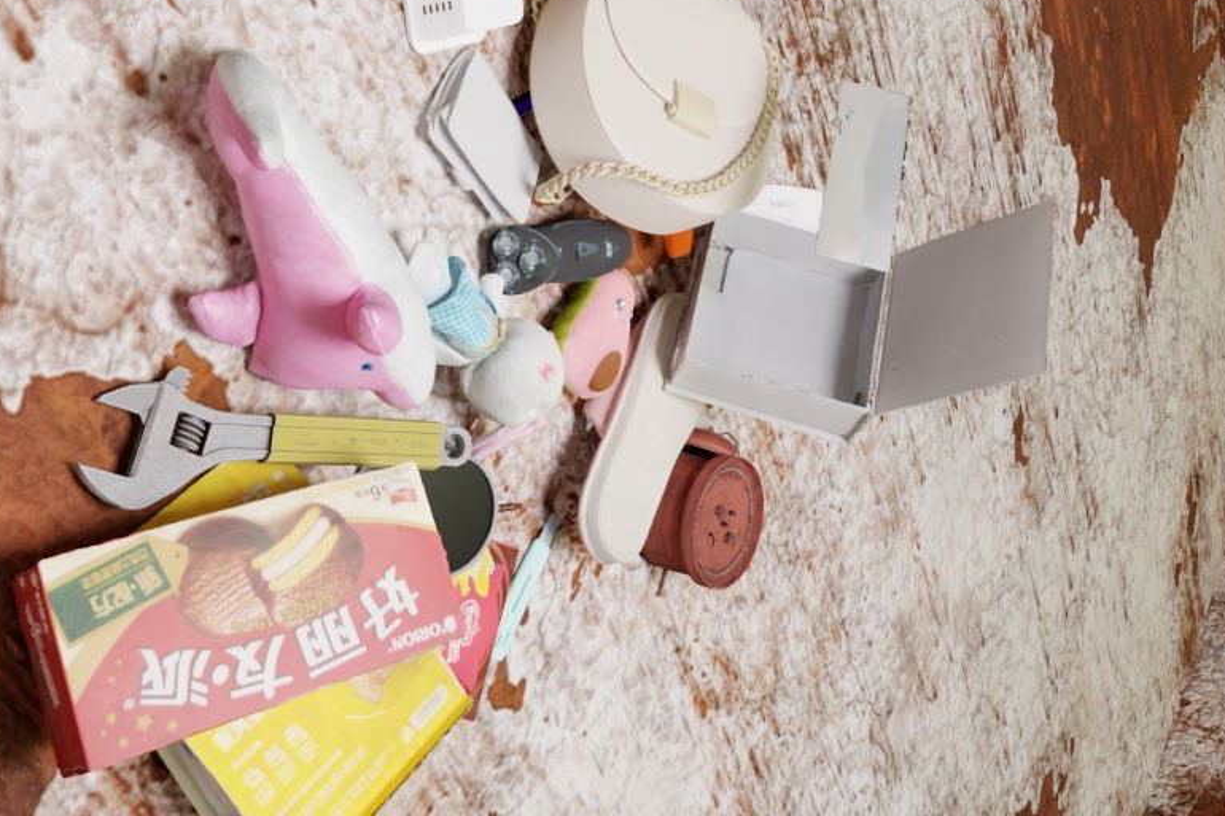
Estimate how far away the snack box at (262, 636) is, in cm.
83.6
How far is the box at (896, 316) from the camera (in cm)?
118.0
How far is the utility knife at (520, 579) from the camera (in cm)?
115.1
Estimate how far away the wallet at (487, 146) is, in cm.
107.2
